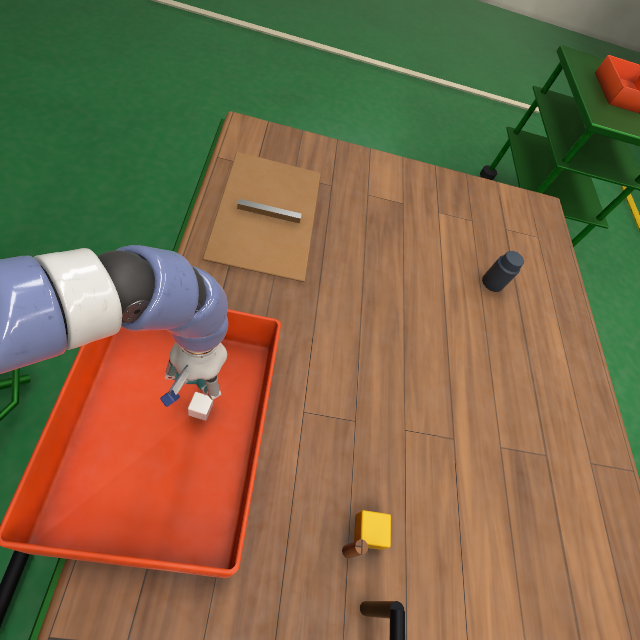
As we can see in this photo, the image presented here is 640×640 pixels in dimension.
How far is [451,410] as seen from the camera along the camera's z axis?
1.087 meters

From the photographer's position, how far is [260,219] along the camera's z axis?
1.261 meters

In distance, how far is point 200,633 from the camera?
0.754 meters

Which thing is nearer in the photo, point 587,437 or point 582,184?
point 587,437

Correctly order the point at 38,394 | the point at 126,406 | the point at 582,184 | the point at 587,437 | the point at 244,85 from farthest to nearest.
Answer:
1. the point at 244,85
2. the point at 582,184
3. the point at 38,394
4. the point at 587,437
5. the point at 126,406

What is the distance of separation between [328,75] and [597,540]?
10.414ft

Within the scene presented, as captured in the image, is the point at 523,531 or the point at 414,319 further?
the point at 414,319

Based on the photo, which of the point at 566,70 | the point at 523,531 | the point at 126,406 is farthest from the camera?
the point at 566,70

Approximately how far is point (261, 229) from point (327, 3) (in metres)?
3.493

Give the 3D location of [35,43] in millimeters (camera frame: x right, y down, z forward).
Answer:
(-1685, -1637, 2656)

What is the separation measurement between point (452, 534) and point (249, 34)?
3.495 meters

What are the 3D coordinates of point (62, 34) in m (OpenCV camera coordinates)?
(-1.583, -1.755, 2.757)

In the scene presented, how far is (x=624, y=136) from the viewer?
1971mm

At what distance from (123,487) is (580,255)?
2847 millimetres

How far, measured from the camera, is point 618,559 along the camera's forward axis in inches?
38.78

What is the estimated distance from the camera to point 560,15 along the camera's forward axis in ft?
15.026

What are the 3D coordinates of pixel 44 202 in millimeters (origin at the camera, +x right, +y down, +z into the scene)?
(-1278, -545, 2081)

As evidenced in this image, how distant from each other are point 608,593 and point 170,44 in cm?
350.7

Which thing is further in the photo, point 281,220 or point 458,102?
point 458,102

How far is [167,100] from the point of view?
265.4 centimetres

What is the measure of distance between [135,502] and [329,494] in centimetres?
37.2

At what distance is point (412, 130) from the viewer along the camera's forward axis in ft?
10.052

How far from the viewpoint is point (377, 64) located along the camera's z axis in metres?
3.387
